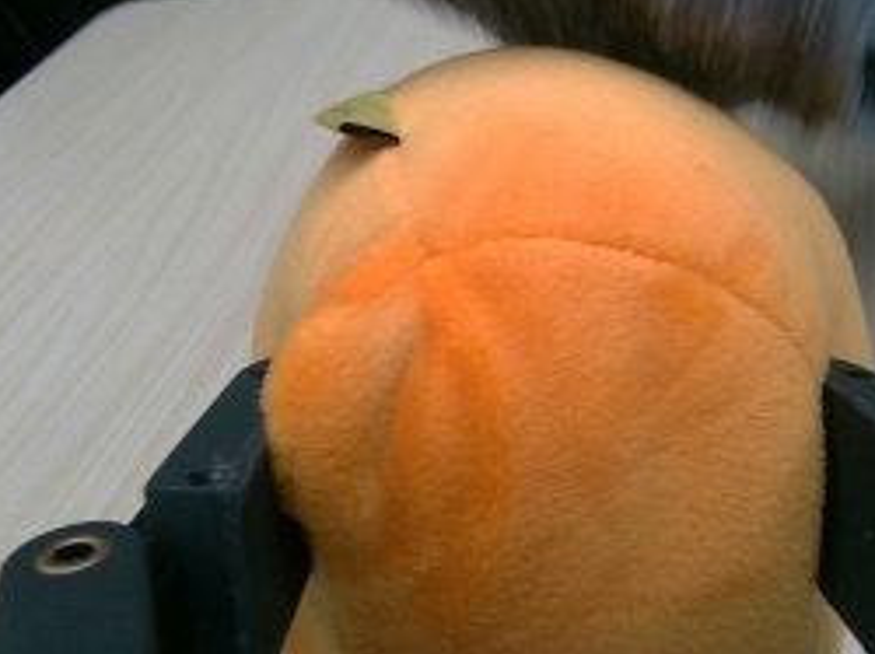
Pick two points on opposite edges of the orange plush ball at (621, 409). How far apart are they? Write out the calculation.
Physical span ≈ 5.9 cm
Opposite edges: (267, 409), (817, 409)
Span in the image = 817 − 267 = 550 px
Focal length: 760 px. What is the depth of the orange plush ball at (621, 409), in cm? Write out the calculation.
Depth = focal length × physical span / span in the image = 760 × 5.9 / 550 = 8.2 cm
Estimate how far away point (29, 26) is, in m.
1.333
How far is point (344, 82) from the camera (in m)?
0.387
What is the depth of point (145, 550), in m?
0.067
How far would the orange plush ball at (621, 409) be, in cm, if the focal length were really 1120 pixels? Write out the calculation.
Depth = focal length × physical span / span in the image = 1120 × 5.9 / 550 = 12.0 cm
